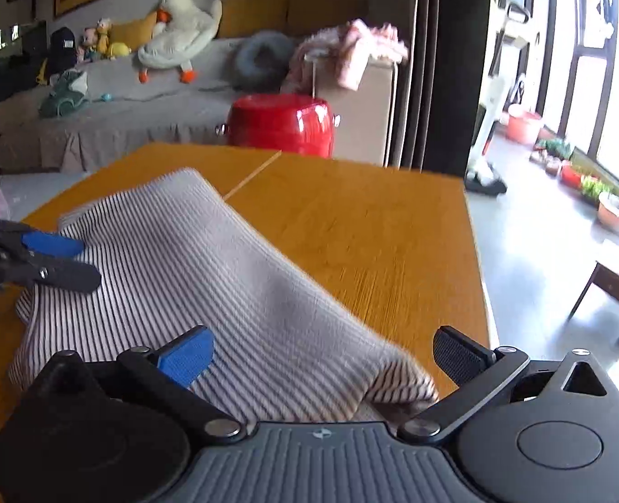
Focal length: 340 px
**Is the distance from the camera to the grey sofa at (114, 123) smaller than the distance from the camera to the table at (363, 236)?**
no

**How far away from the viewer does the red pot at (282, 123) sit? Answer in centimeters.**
It's 67.5 cm away.

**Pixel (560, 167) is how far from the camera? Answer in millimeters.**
Its depth is about 2124 mm.

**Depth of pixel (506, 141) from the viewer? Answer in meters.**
That's 2.724 m.

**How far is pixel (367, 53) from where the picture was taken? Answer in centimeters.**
The depth is 81.7 cm.

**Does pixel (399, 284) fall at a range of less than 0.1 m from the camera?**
no

